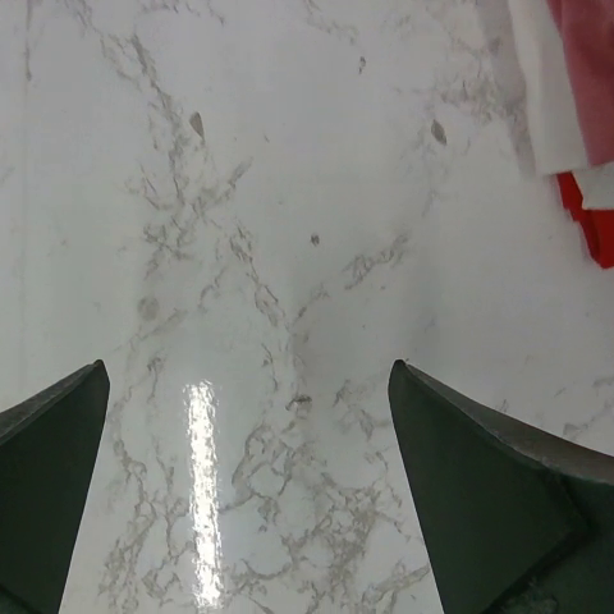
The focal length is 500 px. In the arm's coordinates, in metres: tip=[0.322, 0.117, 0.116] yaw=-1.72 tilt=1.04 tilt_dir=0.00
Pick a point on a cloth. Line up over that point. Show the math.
Cloth: pixel (612, 37)
Spot straight below the gripper: (301, 381)
Gap right in the image ≈ 0.119 m
Gap up in the image ≈ 0.111 m
Image right, in the arm's axes = (cos(yaw), sin(yaw)) = (cos(-1.72), sin(-1.72)) = (-0.149, -0.989)
Image up, in the arm's axes = (-sin(yaw), cos(yaw)) = (0.989, -0.149)
Move = gap right × image right + gap up × image up = 0.119 × (-0.149, -0.989) + 0.111 × (0.989, -0.149) = (0.092, -0.134) m
Target = tip + move = (0.322, 0.117) + (0.092, -0.134) = (0.414, -0.017) m
Length of the move = √(0.092² + (-0.134)²) = 0.163 m
Lined up already (within 0.02 m)? 0.163 ≥ 0.02, so no
